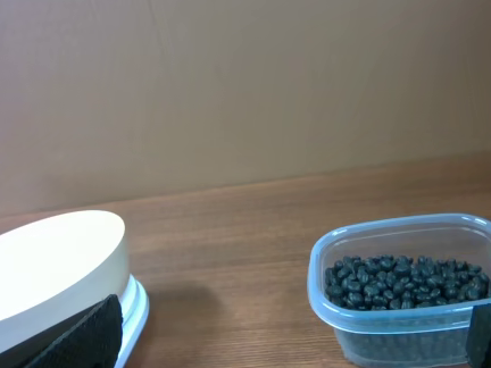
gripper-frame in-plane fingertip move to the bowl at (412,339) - right 3 inches / down 5 inches
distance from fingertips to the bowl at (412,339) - 7 inches
